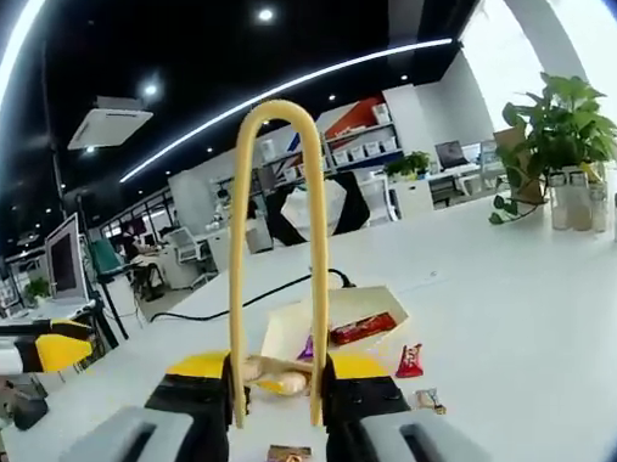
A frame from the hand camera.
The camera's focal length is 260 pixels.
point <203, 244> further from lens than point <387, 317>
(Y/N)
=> Y.
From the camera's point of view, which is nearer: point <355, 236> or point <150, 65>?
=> Point <355, 236>.
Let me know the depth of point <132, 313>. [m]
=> ~1.57 m.
